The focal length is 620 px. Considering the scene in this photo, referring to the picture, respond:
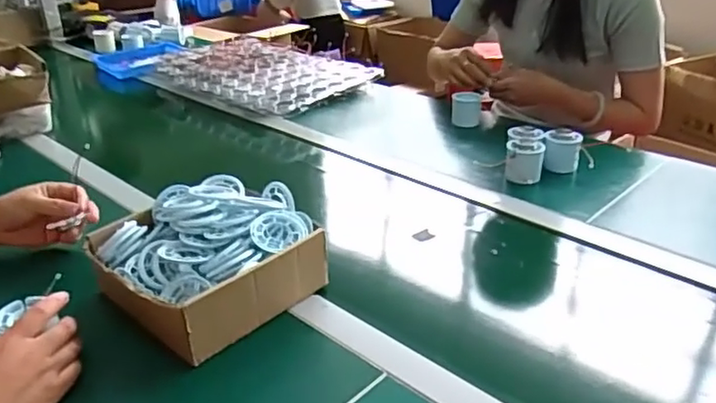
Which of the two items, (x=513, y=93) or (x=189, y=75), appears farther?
(x=189, y=75)

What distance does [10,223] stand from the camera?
0.784 metres

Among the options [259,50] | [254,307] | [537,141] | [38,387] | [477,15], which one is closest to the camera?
[38,387]

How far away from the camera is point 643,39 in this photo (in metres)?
1.135

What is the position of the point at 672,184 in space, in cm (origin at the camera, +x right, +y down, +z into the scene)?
(48.4, -2.5, 95.7)

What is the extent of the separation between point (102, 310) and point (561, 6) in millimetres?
976

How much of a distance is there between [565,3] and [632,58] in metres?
0.163

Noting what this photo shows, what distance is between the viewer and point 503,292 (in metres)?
1.435

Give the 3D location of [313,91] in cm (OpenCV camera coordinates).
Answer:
(-8.9, -22.1, 124.7)

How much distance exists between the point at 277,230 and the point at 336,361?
0.532ft

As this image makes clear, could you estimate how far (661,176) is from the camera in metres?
0.978

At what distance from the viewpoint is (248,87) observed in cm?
130.0

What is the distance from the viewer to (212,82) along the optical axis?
4.356 ft

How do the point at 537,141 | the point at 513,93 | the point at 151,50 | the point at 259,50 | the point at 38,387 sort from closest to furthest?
the point at 38,387
the point at 537,141
the point at 513,93
the point at 259,50
the point at 151,50

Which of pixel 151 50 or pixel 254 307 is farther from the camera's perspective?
pixel 151 50

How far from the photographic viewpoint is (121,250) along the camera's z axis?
0.677 m

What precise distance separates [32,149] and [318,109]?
549mm

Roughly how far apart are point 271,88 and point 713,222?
0.832 metres

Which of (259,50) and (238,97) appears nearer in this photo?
(238,97)

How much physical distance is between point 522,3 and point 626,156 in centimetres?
41.0

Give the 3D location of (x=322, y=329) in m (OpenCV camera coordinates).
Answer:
(-0.036, 0.132, 0.641)

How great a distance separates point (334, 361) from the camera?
1.992 feet

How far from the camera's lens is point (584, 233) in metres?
0.811
